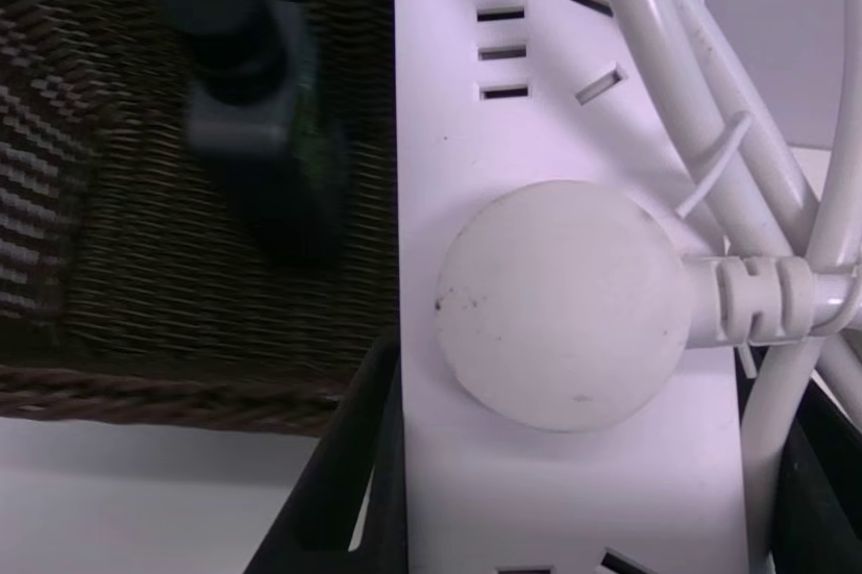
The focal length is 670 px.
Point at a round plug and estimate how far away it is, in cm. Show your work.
Location: (559, 303)
Endpoints: (600, 428), (666, 232)
Apparent size = √((666 - 600)² + (428 - 232)²) = 207 px
Actual size ≈ 2.7 cm
Distance from the camera = focal length · actual size / apparent size = 670 · 2.7 / 207 = 8.7 cm
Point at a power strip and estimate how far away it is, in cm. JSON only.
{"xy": [567, 487], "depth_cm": 10.1}
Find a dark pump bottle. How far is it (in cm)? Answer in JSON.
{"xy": [262, 120], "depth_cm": 23.7}
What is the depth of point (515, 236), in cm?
8.7
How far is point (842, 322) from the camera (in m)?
0.09
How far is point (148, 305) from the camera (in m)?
0.33
